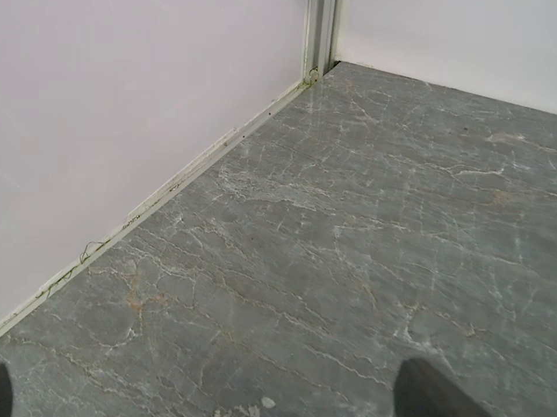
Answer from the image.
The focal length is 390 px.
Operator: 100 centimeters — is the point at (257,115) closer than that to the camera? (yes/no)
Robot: Yes.
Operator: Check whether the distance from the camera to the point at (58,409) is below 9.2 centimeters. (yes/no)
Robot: No.
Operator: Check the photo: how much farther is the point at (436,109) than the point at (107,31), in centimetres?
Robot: 19.6 centimeters.
